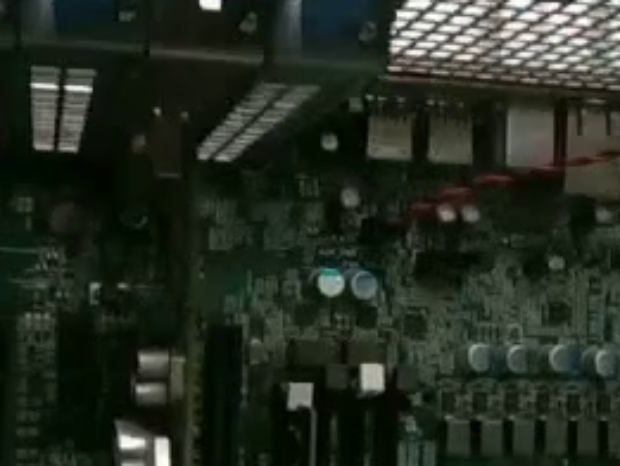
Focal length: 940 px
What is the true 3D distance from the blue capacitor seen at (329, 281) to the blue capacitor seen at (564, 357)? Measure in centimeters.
7.8 centimeters
